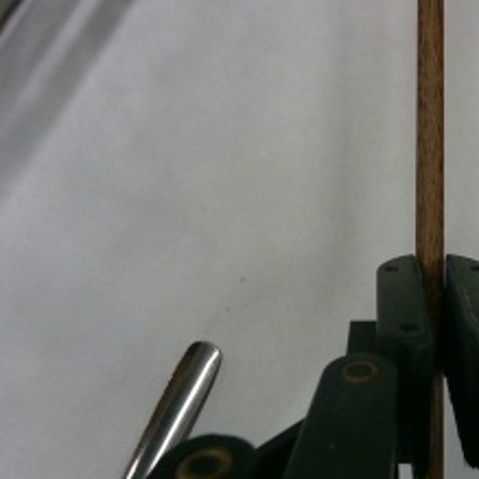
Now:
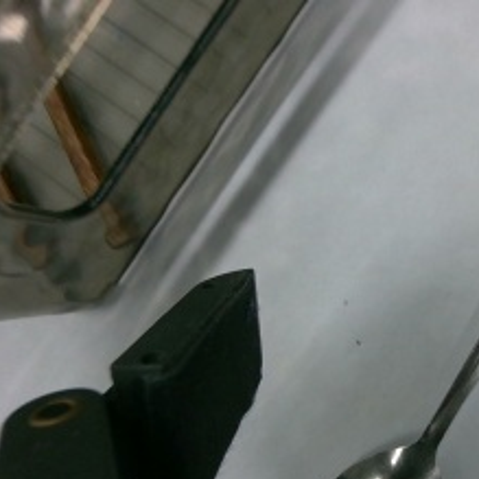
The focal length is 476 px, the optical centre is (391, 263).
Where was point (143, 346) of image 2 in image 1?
on the gripper
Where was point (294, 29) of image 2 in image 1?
out of view
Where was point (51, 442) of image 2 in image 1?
on the gripper
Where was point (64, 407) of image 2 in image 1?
on the gripper
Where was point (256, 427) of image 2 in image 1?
out of view
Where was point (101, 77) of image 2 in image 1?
out of view
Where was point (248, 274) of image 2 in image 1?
on the gripper
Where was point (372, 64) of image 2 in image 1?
out of view
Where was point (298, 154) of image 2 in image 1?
out of view
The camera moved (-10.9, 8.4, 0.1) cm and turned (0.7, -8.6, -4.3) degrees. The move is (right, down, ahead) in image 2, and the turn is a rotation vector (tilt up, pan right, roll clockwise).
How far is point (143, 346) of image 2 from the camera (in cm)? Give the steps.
Match in image 1: it moves with the camera, so can't triangulate
Estimated depth: about 6.8 cm
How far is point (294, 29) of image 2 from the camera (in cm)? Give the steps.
Match in image 1: out of view, so can't triangulate
Estimated depth: about 14.7 cm
